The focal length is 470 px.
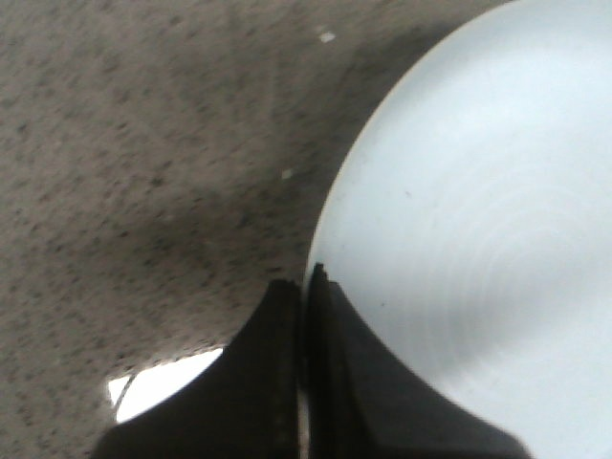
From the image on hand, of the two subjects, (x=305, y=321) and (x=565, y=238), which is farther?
(x=565, y=238)

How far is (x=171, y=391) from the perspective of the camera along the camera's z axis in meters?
0.18

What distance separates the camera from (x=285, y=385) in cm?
7.2

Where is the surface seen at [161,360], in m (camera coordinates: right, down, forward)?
(-0.058, 0.060, 0.186)

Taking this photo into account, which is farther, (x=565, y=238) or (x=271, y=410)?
(x=565, y=238)

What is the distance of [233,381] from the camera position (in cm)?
7.3

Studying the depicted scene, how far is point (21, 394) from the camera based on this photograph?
18.1cm

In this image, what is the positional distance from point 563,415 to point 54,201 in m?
0.21

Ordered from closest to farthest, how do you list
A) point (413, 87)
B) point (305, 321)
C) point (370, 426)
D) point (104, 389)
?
1. point (370, 426)
2. point (305, 321)
3. point (413, 87)
4. point (104, 389)

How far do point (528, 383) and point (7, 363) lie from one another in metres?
0.20

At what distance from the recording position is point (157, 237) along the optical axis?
0.19 m

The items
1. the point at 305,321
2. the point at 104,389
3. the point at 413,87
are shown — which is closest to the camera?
the point at 305,321

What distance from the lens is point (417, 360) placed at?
0.553 ft

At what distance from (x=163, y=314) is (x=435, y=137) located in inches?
4.87

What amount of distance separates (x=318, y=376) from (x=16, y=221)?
150mm

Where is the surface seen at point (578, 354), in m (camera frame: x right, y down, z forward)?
(0.105, 0.057, 0.184)

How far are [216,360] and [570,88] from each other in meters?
0.16

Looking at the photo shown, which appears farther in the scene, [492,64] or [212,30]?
[212,30]

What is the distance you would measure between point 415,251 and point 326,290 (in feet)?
0.20

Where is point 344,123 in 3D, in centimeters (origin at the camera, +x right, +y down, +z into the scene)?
(1.6, -3.5, 19.7)

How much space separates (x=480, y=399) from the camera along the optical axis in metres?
0.17

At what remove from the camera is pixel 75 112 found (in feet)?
0.62

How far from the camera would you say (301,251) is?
19.3 centimetres
